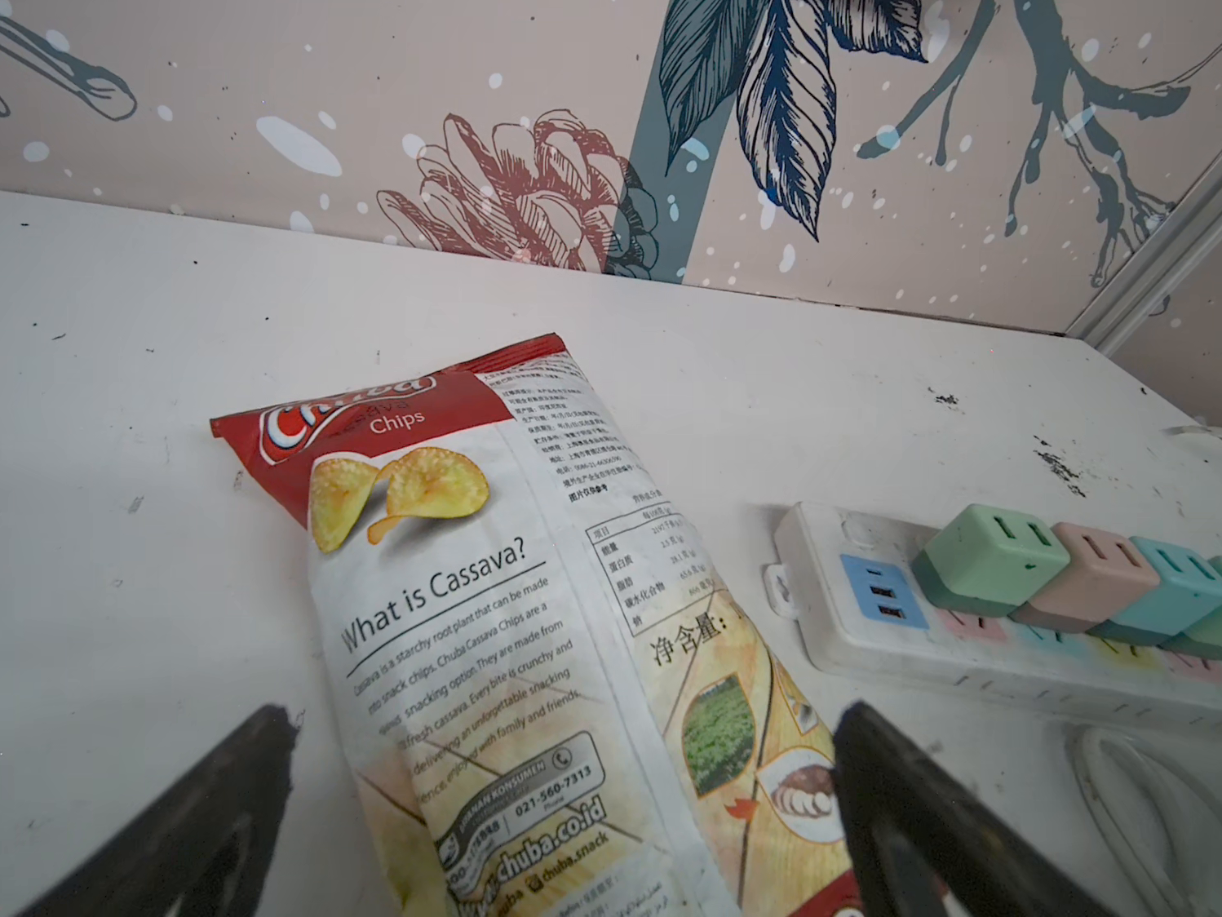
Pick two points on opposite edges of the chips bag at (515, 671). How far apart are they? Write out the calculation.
Physical size ≈ 14.0 cm
Endpoints: (343, 739), (726, 589)
Size in the image = √((726 - 343)² + (739 - 589)²) = 411 px
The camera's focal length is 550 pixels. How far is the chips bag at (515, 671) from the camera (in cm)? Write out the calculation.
Distance from the camera = focal length · physical size / size in the image = 550 · 14.0 / 411 = 18.7 cm
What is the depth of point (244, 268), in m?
0.392
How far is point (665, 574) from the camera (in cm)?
20.4
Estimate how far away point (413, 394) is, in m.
0.227
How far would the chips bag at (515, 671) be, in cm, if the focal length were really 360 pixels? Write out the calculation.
Distance from the camera = focal length · physical size / size in the image = 360 · 14.0 / 411 = 12.3 cm
